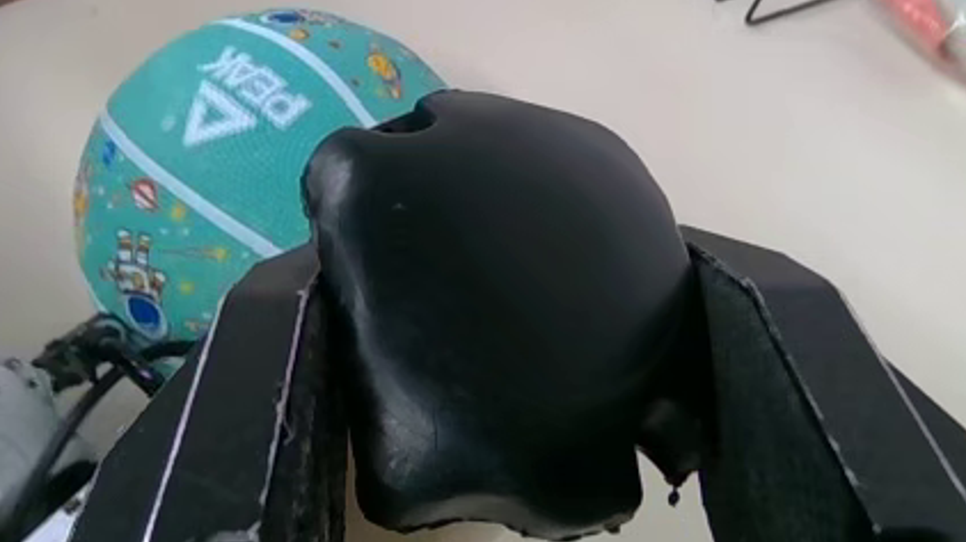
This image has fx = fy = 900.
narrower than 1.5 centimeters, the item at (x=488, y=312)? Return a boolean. False
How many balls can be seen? One ball
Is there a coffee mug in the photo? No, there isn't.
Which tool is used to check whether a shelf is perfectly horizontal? A spirit level
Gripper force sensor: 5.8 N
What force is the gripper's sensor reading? 5.8 N
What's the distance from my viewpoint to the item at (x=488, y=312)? Around 7.8 centimeters
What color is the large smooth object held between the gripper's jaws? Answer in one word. Black
